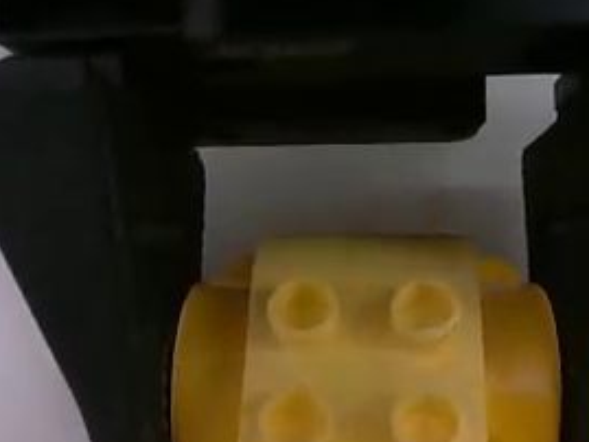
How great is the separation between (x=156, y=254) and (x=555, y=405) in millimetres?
58

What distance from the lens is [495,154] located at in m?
0.186

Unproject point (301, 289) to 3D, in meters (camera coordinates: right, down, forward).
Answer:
(0.001, 0.009, 0.114)

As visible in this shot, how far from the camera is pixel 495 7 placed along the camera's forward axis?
0.097 metres

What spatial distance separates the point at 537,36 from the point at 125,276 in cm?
5.6

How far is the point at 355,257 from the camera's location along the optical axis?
4.74 inches

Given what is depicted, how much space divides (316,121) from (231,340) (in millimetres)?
44

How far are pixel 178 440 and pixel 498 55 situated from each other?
0.066 m

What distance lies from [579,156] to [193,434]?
0.217 ft

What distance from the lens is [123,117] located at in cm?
10.4

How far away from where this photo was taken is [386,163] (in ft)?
0.612

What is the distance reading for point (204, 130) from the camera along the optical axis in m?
0.145

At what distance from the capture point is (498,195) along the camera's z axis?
7.06 inches

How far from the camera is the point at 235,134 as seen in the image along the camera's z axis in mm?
149

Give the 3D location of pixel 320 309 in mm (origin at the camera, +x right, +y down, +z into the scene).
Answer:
(4, 12, 113)

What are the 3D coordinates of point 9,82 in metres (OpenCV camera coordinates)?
(-0.032, -0.015, 0.099)

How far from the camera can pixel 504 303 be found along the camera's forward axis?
12.2 cm

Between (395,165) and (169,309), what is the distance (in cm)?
8.0
